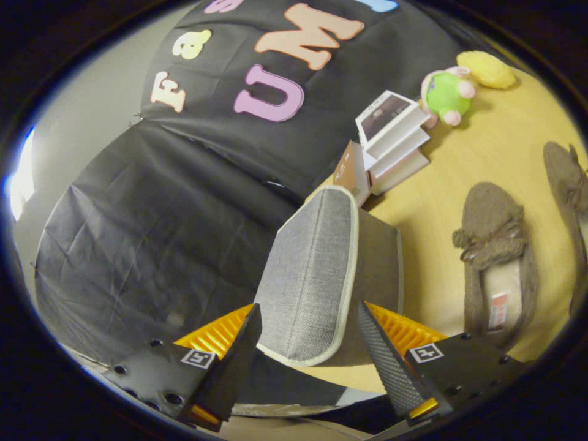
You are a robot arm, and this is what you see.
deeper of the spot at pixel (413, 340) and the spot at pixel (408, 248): The spot at pixel (408, 248)
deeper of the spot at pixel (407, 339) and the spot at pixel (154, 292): The spot at pixel (154, 292)
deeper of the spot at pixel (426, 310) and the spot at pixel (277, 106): The spot at pixel (277, 106)
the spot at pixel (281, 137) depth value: 91.8 cm
